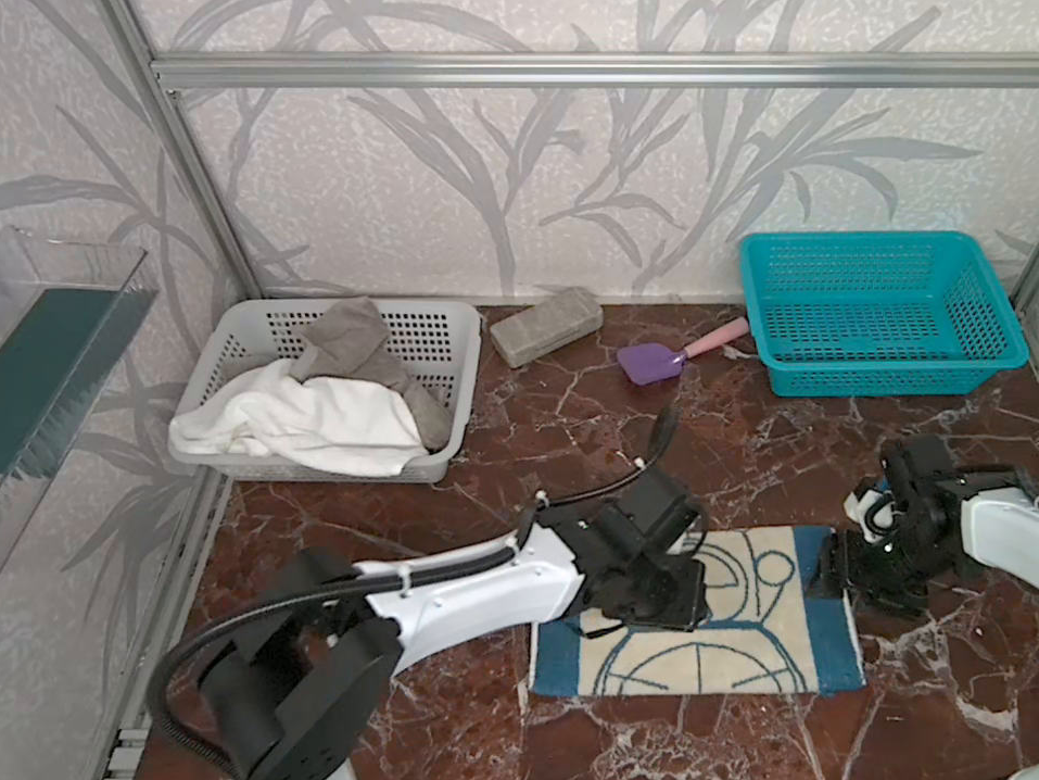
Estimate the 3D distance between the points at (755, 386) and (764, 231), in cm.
23.9
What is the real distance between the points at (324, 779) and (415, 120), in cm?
80.7
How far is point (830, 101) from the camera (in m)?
1.040
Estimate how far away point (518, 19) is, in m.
0.946
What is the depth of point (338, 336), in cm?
107.2
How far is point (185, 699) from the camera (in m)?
0.871
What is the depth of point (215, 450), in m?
0.935
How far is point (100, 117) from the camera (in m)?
0.913
